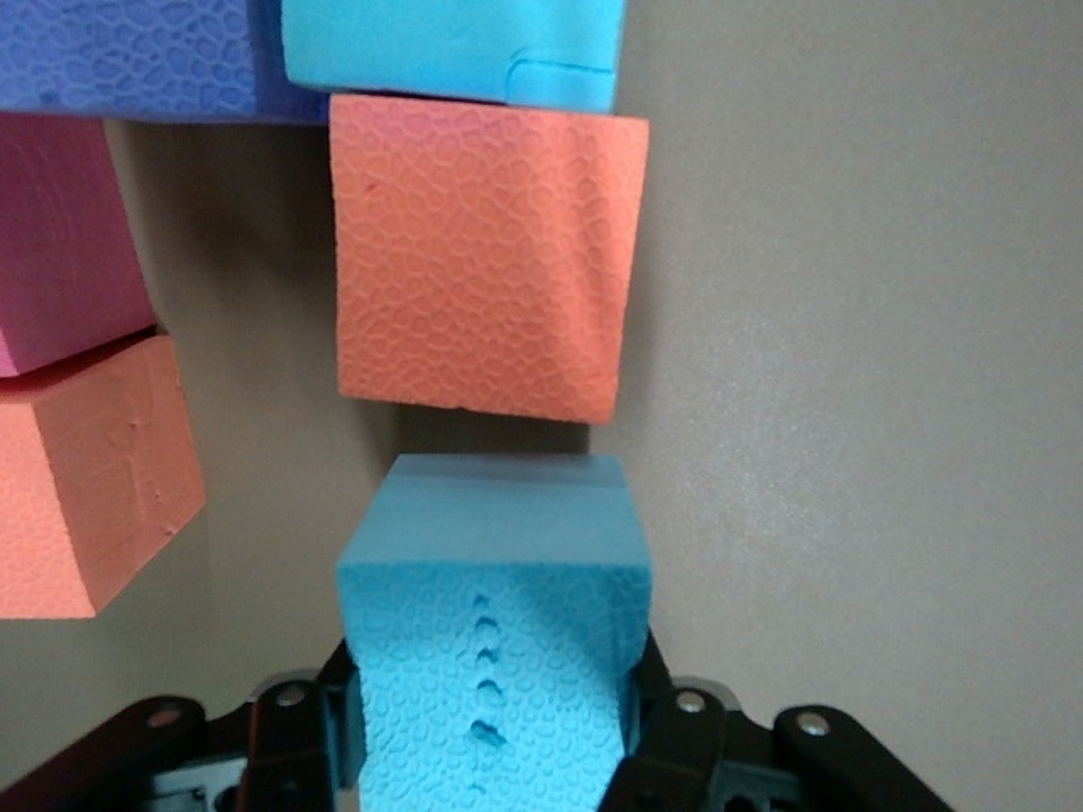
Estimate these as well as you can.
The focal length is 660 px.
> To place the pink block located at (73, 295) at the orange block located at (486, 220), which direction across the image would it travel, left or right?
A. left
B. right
B.
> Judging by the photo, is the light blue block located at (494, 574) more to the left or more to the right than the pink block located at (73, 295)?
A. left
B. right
B.
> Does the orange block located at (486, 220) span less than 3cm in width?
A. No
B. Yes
A.
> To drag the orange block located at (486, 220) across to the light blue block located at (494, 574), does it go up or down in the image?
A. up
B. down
B.
